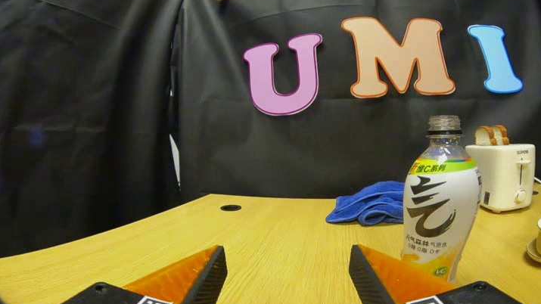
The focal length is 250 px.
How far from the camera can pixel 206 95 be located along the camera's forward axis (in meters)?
0.960

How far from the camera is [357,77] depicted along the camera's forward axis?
769 millimetres

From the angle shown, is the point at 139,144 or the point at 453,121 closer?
the point at 453,121

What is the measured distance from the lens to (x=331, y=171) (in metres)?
0.831

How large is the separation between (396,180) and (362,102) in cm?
33.1

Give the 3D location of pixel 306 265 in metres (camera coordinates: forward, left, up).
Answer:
(0.324, -0.050, -0.194)

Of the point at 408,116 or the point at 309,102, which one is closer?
the point at 408,116

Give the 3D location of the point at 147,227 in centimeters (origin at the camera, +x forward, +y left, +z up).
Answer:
(49.2, 29.1, -20.0)

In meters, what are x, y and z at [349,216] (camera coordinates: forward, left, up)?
(0.500, -0.172, -0.165)

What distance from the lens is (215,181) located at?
0.977 meters

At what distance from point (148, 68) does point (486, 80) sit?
1331mm

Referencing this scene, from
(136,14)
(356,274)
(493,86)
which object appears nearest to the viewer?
(356,274)

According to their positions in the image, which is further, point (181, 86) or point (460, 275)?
point (181, 86)

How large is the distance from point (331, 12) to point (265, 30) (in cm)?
28.6

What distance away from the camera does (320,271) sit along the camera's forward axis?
0.301m

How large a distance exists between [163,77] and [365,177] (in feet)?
3.066

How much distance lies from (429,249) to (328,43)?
853mm

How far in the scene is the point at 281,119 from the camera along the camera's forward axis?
888 mm

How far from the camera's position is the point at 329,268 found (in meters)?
0.308

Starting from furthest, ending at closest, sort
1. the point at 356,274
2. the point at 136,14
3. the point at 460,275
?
the point at 136,14 → the point at 460,275 → the point at 356,274

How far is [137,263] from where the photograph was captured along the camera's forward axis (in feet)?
1.024

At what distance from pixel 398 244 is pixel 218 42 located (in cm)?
106.2

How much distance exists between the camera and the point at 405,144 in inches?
28.76
